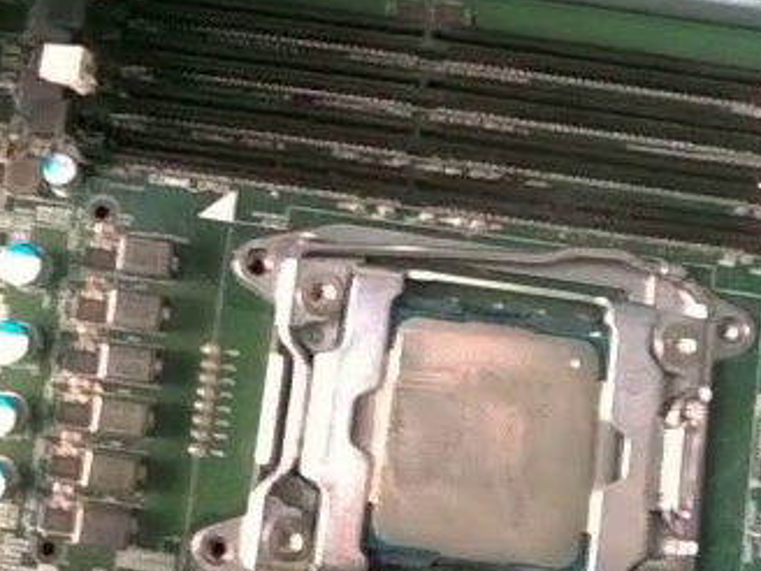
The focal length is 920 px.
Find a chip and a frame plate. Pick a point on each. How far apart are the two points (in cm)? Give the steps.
Chip: pixel (488, 437), depth ≈ 17.0 cm
Frame plate: pixel (669, 446), depth ≈ 17.3 cm
Offset across the image ≈ 3.5 cm
Depth offset = 17.3 - 17.0 = 0.3 cm
Distance = √(offset across the image² + depth offset²) = √(3.5² + 0.3²) = 3.5 cm
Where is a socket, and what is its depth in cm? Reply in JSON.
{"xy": [314, 326], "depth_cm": 17.8}
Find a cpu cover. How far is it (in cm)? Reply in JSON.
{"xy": [314, 412], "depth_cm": 17.3}
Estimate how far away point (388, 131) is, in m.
0.184
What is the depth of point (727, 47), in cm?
18.6
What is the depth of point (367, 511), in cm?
17.1
